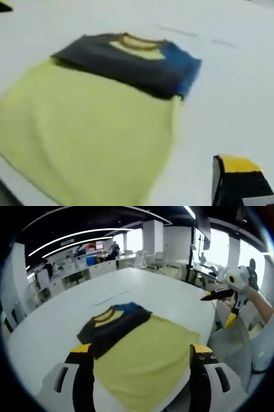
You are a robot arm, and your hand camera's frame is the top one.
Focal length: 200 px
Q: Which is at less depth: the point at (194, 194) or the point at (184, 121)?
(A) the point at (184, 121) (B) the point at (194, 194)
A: B
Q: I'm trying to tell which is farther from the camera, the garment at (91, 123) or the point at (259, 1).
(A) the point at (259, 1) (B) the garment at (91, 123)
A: A
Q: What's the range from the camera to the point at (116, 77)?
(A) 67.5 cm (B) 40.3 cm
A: B
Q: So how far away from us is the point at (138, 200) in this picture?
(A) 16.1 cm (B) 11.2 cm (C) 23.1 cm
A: C
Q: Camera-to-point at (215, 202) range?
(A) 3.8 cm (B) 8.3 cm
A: B
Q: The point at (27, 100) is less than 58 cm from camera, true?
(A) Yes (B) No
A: A
